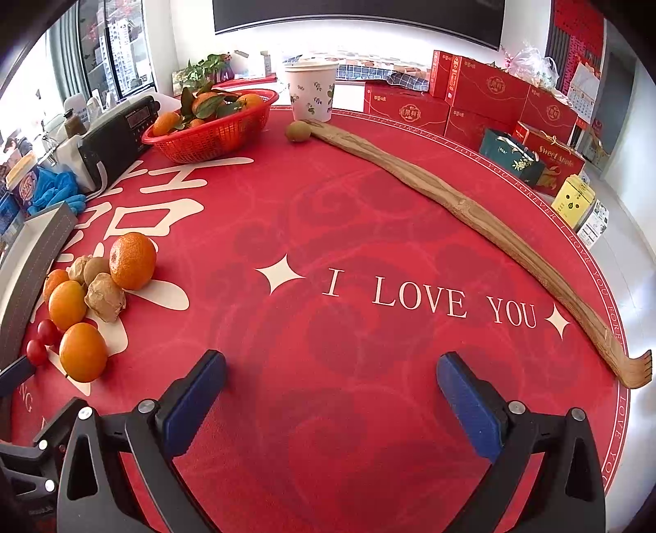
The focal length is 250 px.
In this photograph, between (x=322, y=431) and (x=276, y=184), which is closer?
(x=322, y=431)

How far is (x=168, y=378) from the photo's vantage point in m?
0.105

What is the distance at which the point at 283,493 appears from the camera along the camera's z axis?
7.8 centimetres

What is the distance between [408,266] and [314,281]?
0.188ft

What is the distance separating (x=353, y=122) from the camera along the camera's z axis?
0.290 metres

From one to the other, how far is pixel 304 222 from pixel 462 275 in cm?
10.9

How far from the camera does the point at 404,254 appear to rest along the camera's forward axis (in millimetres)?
152

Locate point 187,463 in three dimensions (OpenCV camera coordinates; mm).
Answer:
(-67, 86, 81)

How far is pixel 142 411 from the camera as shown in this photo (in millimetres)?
59

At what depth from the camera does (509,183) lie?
0.219 m

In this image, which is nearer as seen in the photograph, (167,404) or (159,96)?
(167,404)

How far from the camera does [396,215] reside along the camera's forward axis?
0.174m

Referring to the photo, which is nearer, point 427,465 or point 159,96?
point 427,465

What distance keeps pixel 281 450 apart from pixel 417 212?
0.576 ft

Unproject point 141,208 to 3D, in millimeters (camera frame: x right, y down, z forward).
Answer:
(-186, -71, 190)

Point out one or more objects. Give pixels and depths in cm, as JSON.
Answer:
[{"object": "long wooden back scratcher", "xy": [472, 213], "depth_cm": 16.7}, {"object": "lone kiwi", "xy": [297, 131], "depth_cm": 23.2}, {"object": "paper cup", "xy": [310, 92], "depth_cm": 24.5}]

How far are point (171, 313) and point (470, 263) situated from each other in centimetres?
19.0

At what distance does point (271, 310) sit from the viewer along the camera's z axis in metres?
0.130
